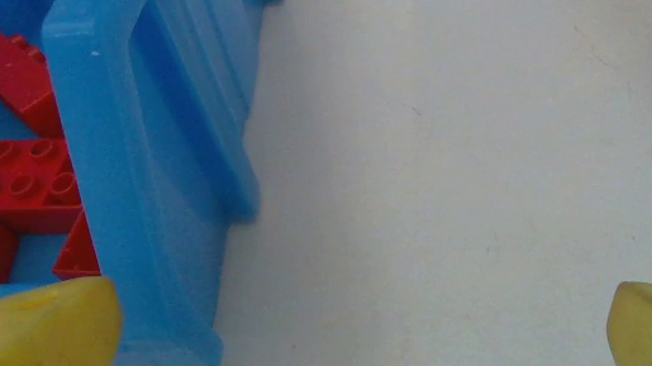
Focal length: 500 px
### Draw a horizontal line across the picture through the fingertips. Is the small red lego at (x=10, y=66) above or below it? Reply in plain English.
The small red lego at (x=10, y=66) appears above the fingertips in the picture.

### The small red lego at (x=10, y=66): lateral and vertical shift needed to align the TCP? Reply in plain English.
Before approaching the small red lego at (x=10, y=66), the arm must first move 0.149 m to the left and 0.001 m up.

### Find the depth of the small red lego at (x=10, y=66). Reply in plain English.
The depth of the small red lego at (x=10, y=66) is 0.208 m.

